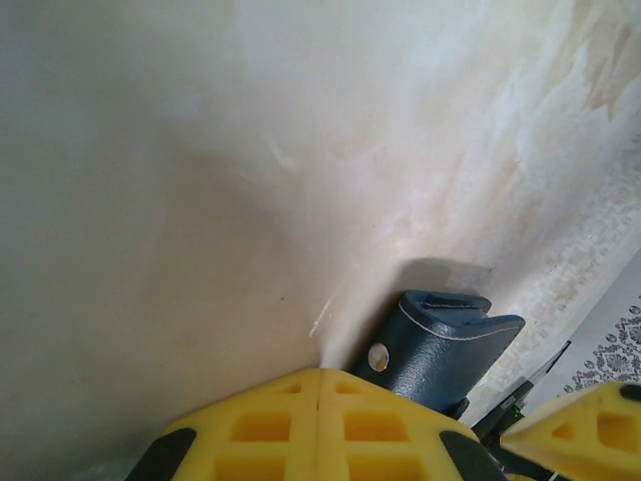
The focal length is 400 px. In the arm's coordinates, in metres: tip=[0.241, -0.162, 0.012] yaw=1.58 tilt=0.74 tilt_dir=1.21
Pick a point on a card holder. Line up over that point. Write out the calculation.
Card holder: at (446, 341)
Spot straight below the gripper: (312, 382)
Error right in the picture ≈ 0.028 m
Error up in the picture ≈ 0.009 m
Picture right, in the arm's axes = (cos(yaw), sin(yaw)) = (cos(1.58), sin(1.58)) = (-0.009, 1.000)
Picture up, in the arm's axes = (-sin(yaw), cos(yaw)) = (-1.000, -0.009)
Move = error right · picture right + error up · picture up = 0.028 · (-0.009, 1.000) + 0.009 · (-1.000, -0.009) = (-0.009, 0.028) m
New position = tip + move = (0.241, -0.162) + (-0.009, 0.028) = (0.232, -0.134) m
Length of the move = √((-0.009)² + 0.028²) = 0.029 m
Lined up before the move (within 0.02 m)? 0.029 ≥ 0.02, so no
